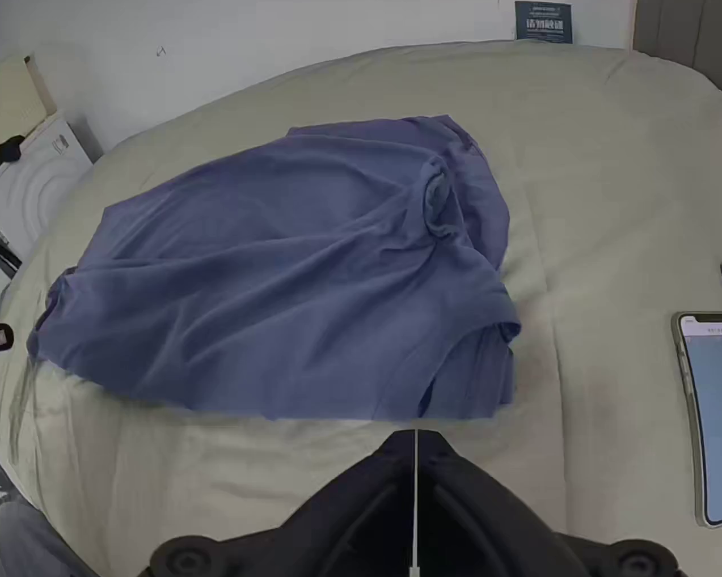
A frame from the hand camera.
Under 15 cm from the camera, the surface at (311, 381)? Nope
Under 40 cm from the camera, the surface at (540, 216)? Yep
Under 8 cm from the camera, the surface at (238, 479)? Nope
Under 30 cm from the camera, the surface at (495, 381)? Yep
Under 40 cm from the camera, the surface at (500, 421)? Yep
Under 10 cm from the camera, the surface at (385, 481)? Yep
